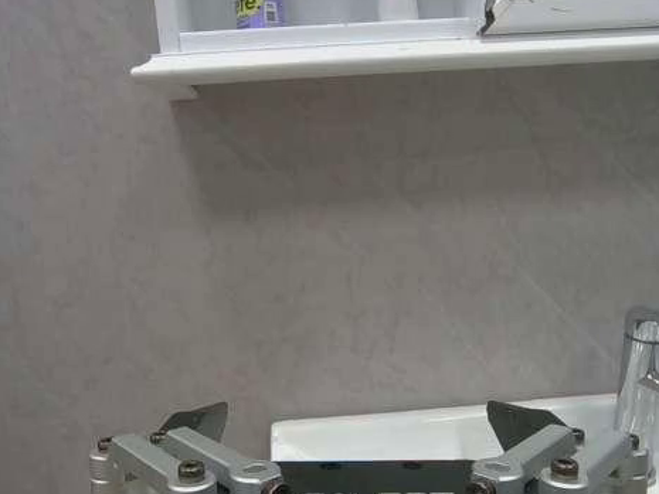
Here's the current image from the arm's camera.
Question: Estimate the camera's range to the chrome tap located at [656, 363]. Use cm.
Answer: 55

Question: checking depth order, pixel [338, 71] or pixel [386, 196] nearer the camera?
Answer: pixel [338, 71]

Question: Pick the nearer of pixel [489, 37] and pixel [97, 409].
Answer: pixel [489, 37]

